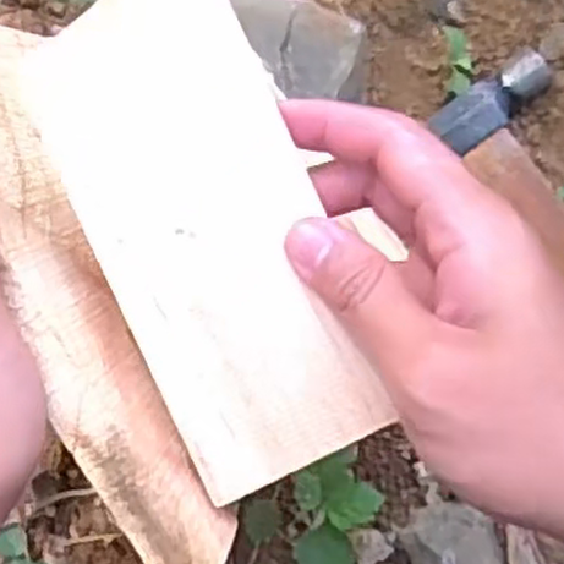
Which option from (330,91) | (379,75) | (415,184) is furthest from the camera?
(379,75)

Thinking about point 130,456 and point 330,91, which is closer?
point 130,456

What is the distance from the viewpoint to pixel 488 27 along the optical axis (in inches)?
20.09

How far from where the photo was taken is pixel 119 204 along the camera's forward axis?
0.951ft

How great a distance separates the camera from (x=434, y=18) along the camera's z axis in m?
0.521

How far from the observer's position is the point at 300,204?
0.294 metres

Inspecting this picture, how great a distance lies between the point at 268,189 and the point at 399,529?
0.280 m

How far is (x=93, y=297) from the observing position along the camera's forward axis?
12.26 inches

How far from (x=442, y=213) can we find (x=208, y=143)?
7.6 cm

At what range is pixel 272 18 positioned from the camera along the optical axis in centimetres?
48.4

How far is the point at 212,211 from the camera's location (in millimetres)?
293

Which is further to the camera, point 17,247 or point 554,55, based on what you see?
point 554,55

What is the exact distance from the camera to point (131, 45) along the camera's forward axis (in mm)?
285

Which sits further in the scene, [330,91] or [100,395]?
[330,91]

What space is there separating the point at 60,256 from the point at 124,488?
0.261ft

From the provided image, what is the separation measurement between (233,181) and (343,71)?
20.6 centimetres

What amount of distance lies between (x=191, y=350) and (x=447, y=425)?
0.283ft

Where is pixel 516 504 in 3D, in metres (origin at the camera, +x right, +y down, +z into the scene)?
(0.063, 0.060, 0.260)

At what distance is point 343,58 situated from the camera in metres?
0.478

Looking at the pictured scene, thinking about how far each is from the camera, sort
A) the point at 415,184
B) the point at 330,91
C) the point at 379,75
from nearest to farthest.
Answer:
the point at 415,184
the point at 330,91
the point at 379,75

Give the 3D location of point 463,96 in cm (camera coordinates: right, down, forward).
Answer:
(9.6, -9.9, 50.3)

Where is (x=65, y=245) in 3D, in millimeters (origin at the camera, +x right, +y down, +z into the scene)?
(-74, -13, 314)

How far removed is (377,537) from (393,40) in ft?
0.916
